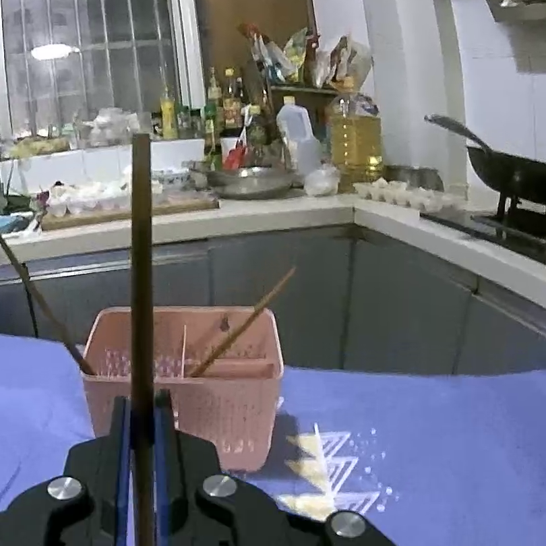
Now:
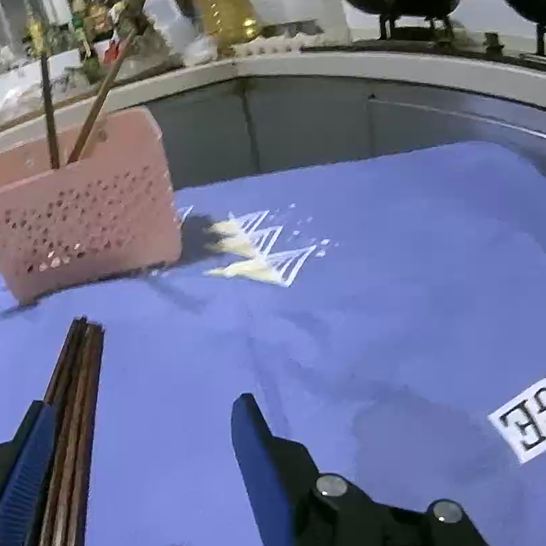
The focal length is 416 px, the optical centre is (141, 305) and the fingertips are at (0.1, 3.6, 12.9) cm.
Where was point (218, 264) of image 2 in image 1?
[292, 490]
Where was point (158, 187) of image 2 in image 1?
[267, 412]
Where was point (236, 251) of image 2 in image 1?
[311, 479]
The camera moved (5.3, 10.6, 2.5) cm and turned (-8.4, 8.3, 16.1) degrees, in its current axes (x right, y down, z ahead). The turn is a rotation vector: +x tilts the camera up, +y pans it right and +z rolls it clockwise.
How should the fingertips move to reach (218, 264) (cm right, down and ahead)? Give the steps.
In image 1: (292, 490)
Lens distortion: too large to triangulate
Depth ≈ 32.6 cm
Right of the camera ≈ 6.2 cm
Down from the camera ≈ -3.3 cm
Offset = (right, down, depth) - fingertips = (6.2, -3.3, 32.6) - (0.1, 3.6, 12.9) = (6.1, -6.9, 19.7) cm
Between the fingers? no
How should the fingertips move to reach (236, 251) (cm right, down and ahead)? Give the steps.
In image 1: (311, 479)
Lens distortion: too large to triangulate
Depth ≈ 33.6 cm
Right of the camera ≈ 7.9 cm
Down from the camera ≈ -4.5 cm
Offset = (right, down, depth) - fingertips = (7.9, -4.5, 33.6) - (0.1, 3.6, 12.9) = (7.8, -8.1, 20.7) cm
Between the fingers? no
